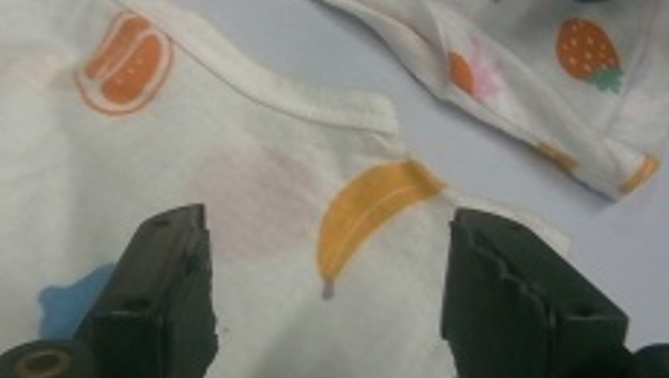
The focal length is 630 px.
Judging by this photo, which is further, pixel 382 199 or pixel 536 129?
pixel 536 129

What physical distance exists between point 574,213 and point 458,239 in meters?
0.102

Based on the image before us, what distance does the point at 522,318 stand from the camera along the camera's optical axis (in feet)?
0.259

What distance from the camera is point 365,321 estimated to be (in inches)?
5.86

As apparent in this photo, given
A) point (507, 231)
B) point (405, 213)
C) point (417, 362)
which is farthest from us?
point (405, 213)

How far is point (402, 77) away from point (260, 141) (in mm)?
53

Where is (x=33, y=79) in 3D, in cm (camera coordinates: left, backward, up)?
(8.1, -16.6, 3.0)

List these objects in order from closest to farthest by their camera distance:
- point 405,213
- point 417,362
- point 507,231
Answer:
point 507,231
point 417,362
point 405,213

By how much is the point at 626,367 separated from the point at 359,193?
0.100 metres

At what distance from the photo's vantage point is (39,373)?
0.065 metres

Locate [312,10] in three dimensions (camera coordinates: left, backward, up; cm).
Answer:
(0.8, -20.8, 5.7)

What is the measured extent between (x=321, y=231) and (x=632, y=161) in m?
0.094

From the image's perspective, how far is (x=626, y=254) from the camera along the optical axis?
0.181 meters

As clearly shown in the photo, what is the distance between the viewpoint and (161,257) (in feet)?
0.273

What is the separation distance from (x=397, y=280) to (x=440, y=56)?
0.078 metres

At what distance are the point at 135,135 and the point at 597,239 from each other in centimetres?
12.9

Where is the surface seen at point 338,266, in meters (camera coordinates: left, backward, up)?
(-0.001, -0.155, -0.019)

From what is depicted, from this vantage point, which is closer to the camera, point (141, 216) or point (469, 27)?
point (141, 216)

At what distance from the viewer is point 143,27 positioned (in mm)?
176

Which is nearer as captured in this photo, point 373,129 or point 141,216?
point 141,216

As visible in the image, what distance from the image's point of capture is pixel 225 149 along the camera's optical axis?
0.547ft

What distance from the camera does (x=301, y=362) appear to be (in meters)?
0.139

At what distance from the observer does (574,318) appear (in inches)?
2.88
